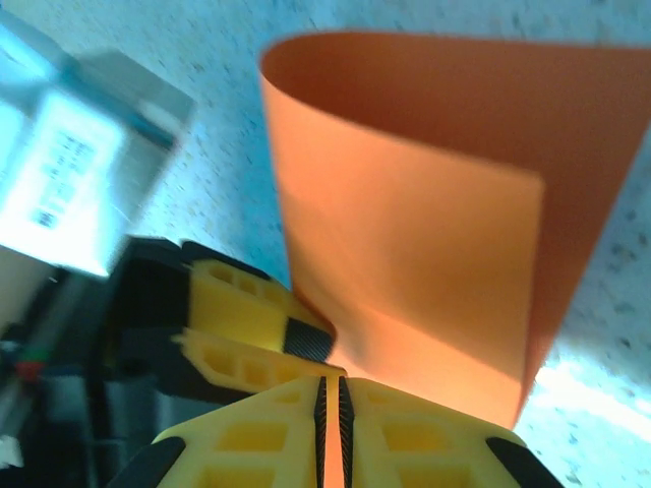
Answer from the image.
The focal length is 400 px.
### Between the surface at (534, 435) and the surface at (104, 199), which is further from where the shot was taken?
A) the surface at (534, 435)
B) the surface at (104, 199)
A)

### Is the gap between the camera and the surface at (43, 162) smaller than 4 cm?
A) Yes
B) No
B)

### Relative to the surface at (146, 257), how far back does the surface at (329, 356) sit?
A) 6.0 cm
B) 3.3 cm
B)

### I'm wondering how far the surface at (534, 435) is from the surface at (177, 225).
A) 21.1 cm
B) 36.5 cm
A)

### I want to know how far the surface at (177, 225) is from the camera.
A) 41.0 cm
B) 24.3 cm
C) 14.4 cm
B)

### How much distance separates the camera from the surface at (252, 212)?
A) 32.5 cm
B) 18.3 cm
B)

